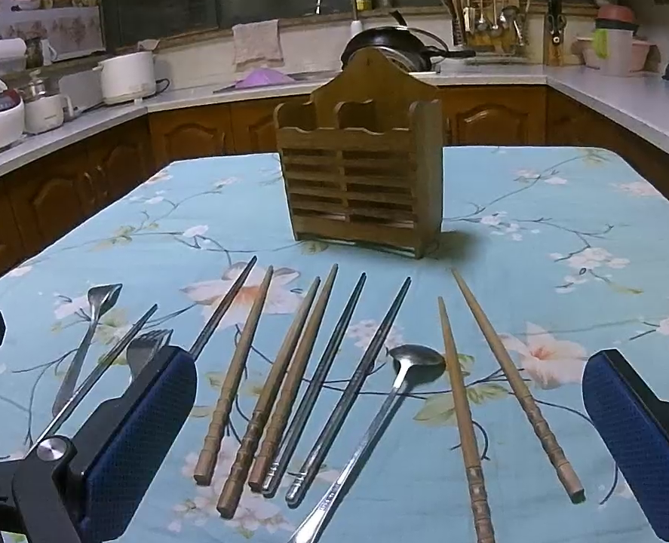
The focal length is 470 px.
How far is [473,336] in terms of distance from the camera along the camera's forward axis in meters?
0.305

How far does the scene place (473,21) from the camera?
1.511m

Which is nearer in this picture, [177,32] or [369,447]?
[369,447]

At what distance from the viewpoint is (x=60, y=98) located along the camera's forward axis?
1404mm

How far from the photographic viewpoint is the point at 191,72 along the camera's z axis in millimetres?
2027

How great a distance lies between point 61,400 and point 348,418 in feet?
0.667

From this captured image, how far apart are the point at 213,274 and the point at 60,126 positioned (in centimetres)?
143.5

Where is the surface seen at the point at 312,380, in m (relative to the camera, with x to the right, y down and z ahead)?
(-0.014, 0.068, 0.286)

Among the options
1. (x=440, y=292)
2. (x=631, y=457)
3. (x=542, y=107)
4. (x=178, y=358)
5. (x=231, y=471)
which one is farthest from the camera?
(x=542, y=107)

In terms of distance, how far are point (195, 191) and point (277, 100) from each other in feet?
2.998

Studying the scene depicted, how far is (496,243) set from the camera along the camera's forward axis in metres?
0.414

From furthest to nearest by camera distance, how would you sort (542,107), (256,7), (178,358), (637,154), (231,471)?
(256,7)
(542,107)
(637,154)
(231,471)
(178,358)

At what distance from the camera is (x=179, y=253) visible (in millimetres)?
477

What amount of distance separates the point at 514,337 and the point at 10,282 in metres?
0.522

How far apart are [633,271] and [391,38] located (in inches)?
52.99

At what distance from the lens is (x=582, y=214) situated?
0.443m

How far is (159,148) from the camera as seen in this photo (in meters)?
1.641

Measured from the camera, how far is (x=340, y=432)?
246 mm

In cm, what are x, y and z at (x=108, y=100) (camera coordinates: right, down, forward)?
(-101.9, -71.2, 177.7)

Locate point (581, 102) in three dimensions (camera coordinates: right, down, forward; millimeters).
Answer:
(583, -392, 939)

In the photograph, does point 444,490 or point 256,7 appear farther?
point 256,7

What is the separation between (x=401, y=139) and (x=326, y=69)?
1.701 meters

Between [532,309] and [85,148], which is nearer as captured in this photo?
[532,309]
